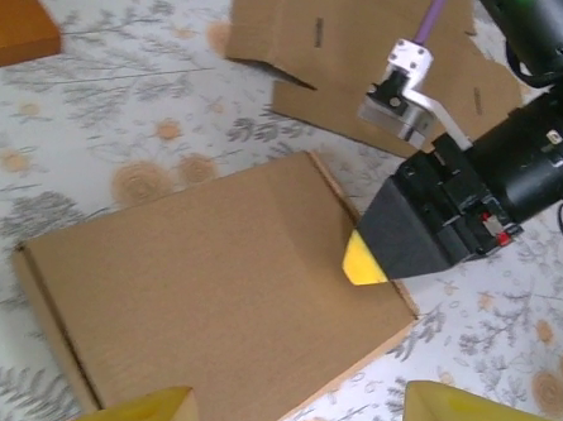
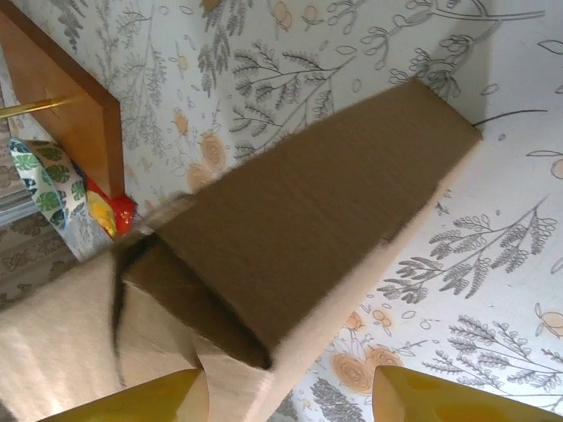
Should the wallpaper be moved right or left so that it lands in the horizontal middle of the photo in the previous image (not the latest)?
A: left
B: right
B
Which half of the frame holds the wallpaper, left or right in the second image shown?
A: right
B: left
A
